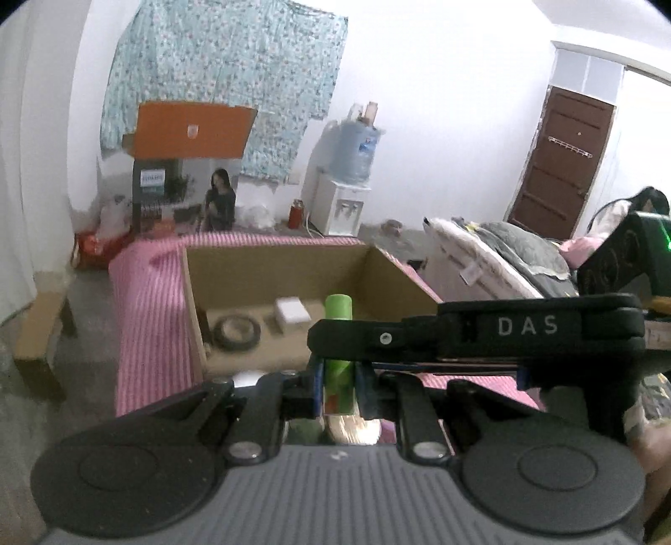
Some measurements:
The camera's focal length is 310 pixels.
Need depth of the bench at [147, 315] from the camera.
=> The depth is 0.40 meters.
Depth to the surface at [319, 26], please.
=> It's 1.41 meters away.
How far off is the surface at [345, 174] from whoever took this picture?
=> I'd say 1.88 meters.
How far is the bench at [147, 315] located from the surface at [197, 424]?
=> Just about 0.42 meters.
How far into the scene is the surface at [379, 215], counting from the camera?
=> Approximately 2.35 meters.
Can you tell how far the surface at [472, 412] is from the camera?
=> About 0.08 meters.
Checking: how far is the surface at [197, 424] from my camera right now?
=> The camera is 0.07 meters from the surface at [197, 424].
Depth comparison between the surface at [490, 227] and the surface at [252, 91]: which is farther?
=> The surface at [252, 91], it's more distant.
